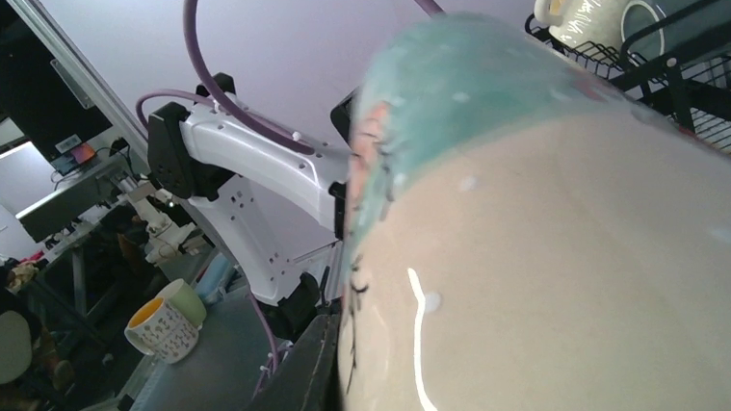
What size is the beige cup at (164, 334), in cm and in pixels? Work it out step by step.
Actual span ≈ 14.0 cm
Opposite edges: (137, 312), (187, 354)
Apparent span = √((187 − 137)² + (354 − 312)²) = 65 px
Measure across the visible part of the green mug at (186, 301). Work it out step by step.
Actual span ≈ 11.2 cm
Opposite edges: (166, 285), (205, 316)
Apparent span = √((205 − 166)² + (316 − 285)²) = 50 px
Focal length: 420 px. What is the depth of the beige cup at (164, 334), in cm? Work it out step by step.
Depth = focal length × actual span ÷ apparent span = 420 × 14.0 ÷ 65 = 90.5 cm
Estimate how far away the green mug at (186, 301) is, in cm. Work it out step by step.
Depth = focal length × actual span ÷ apparent span = 420 × 11.2 ÷ 50 = 94.1 cm
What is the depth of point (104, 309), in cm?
321.5
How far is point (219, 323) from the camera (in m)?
0.917
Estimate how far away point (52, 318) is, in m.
2.920
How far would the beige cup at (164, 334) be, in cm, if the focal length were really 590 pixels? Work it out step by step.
Depth = focal length × actual span ÷ apparent span = 590 × 14.0 ÷ 65 = 127.1 cm
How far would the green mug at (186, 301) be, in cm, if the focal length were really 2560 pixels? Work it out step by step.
Depth = focal length × actual span ÷ apparent span = 2560 × 11.2 ÷ 50 = 573.4 cm
